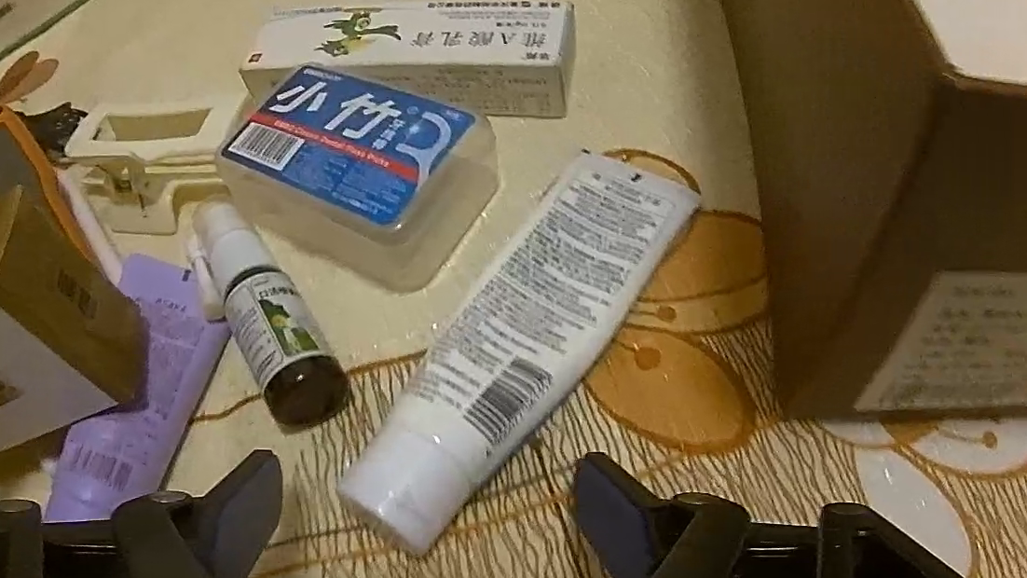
Of the white tube near (555, 295) and the small brown bottle, which is smaller once you account for perspective?
The small brown bottle.

which way does the small brown bottle need to move to get to the purple tube near (115, 459)? left or right?
Left.

Horizontal position check: is the small brown bottle right or left of the white tube near (555, 295) in the image?
Left.

